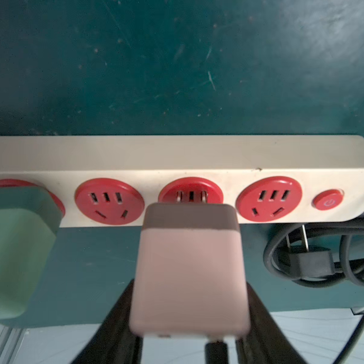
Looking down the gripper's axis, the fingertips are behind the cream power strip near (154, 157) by 1.4 in.
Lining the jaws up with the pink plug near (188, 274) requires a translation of 0.0 in to the left and 1.0 in up.
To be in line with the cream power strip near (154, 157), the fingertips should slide 0.7 in to the left.
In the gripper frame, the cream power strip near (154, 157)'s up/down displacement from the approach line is 1.9 in up.
